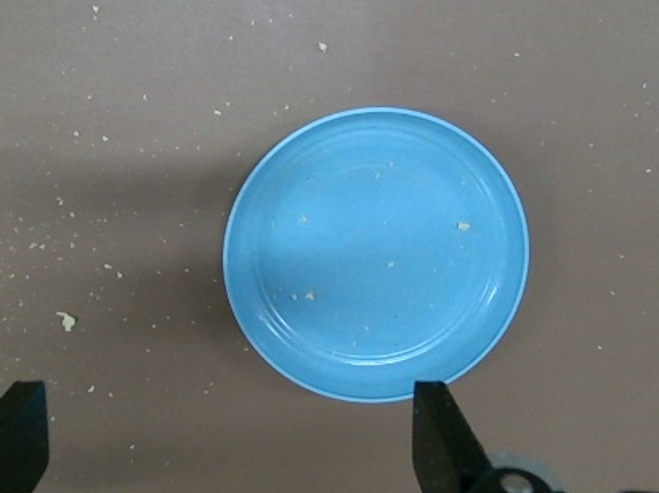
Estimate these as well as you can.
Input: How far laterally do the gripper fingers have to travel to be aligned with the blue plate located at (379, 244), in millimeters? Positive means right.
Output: 83
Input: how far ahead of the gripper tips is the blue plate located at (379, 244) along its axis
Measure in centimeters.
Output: 25.6
